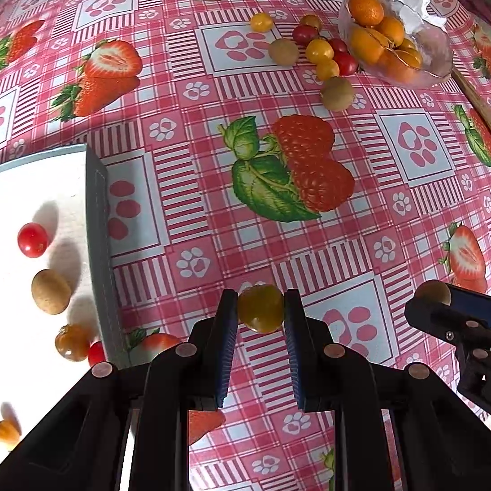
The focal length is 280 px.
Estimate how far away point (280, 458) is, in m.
0.139
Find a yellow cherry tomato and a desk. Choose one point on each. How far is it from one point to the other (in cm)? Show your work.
Yellow cherry tomato: at (261, 309), depth ≈ 10.8 cm
Desk: at (178, 109), depth ≈ 17.8 cm
Gap across the image ≈ 13.0 cm
Depth gap = 17.8 - 10.8 = 7.0 cm
Distance = sqrt(gap across the image^2 + depth gap^2) = sqrt(13.0^2 + 7.0^2) = 14.8 cm
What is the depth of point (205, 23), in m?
0.201
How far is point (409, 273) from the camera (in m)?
0.181
